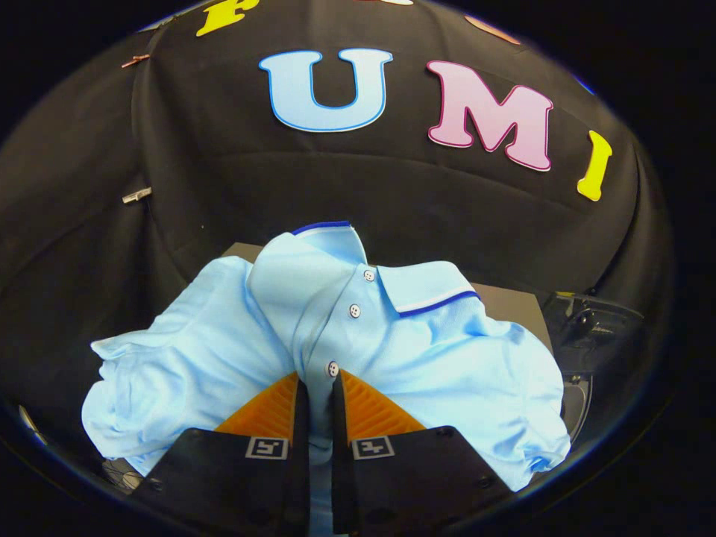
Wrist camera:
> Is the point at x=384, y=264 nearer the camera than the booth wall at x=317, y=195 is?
No.
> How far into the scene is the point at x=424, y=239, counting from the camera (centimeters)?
73.3 centimeters.
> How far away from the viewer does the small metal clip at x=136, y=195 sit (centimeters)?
53.9 centimeters.
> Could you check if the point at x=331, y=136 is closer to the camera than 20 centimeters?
No.
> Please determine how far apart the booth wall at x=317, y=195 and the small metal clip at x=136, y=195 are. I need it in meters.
0.638 meters.
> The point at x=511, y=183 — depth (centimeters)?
56.8 centimeters.
